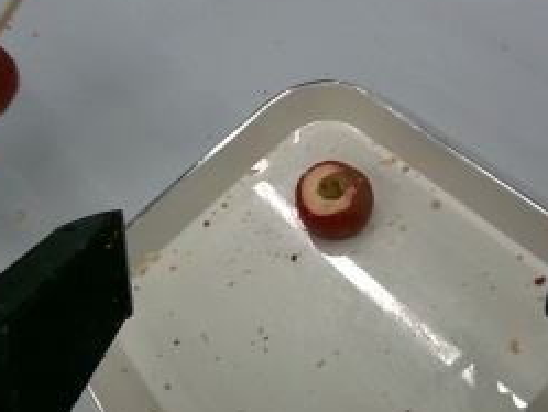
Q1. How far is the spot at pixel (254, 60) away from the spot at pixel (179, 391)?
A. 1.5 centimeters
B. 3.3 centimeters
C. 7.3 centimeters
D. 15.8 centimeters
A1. D

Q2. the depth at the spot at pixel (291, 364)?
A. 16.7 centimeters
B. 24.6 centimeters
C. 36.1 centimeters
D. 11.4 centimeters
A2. A

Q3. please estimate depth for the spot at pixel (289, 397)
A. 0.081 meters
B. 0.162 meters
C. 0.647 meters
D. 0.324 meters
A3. B

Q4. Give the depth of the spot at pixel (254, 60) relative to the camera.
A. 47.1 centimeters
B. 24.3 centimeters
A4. B

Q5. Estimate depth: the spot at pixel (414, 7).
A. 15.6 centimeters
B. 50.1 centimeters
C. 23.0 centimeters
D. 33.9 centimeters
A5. C

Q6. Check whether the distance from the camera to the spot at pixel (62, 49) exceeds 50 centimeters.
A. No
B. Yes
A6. A

